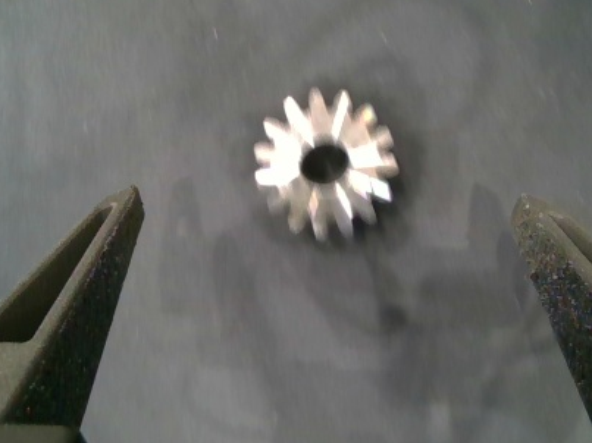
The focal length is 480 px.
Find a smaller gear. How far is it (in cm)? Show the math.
Position in the image: (325, 166)
Edge pixels: (280, 210), (375, 115)
Size in pixels = √((375 - 280)² + (210 - 115)²) = 134 px
Physical size ≈ 3.9 cm
Depth = focal length · physical size / size in pixels = 480 · 3.9 / 134 = 14.0 cm
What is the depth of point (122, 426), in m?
0.193
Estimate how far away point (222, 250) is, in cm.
17.5
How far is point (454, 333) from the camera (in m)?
0.177
